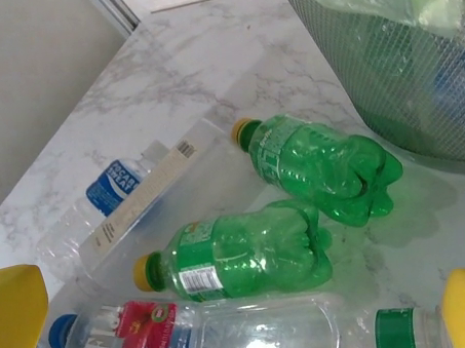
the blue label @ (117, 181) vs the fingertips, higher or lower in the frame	higher
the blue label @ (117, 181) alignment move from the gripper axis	left: 125mm; down: 135mm
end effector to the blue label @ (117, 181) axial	267mm
